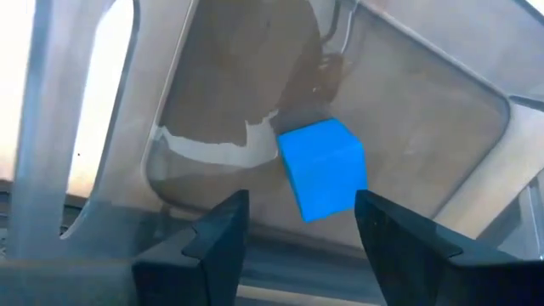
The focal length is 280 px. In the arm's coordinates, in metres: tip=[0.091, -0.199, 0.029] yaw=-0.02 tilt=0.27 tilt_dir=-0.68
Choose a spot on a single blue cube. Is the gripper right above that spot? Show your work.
Single blue cube: at (323, 168)
Where the gripper would land: (295, 195)
Gap right in the picture ≈ 0.012 m
Gap up in the picture ≈ 0.011 m
Picture right, in the arm's axes = (cos(yaw), sin(yaw)) = (cos(-0.02), sin(-0.02)) = (1.000, -0.020)
Picture up, in the arm's axes = (-sin(yaw), cos(yaw)) = (0.020, 1.000)
Move = gap right × picture right + gap up × picture up = 0.012 × (1.000, -0.020) + 0.011 × (0.020, 1.000) = (0.012, 0.011) m
Goal = tip + move = (0.091, -0.199) + (0.012, 0.011) = (0.103, -0.188) m
Distance to move = √(0.012² + 0.011²) = 0.016 m
Lined up (within 0.02 m)? 0.016 < 0.02, so yes
